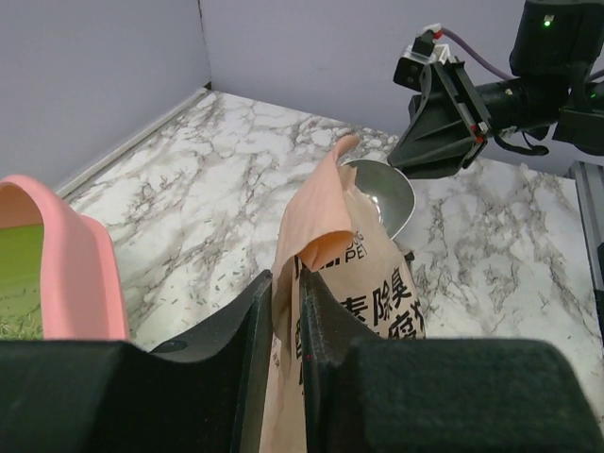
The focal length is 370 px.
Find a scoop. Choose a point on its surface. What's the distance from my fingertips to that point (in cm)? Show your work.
Where the fingertips would meet: at (287, 277), depth ≈ 14.9 cm
Scoop: at (382, 194), depth ≈ 35.2 cm
Forward = object depth - fingertip depth = 35.2 - 14.9 = 20.3 cm
Right of the fingertips ≈ 8.0 cm
Down from the fingertips ≈ -5.3 cm
Distance = √(forward² + right² + down²) = √(20.3² + 8.0² + (-5.3)²) = 22.5 cm
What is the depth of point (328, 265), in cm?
19.1
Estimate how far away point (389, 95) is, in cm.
69.3
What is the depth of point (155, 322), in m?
0.402
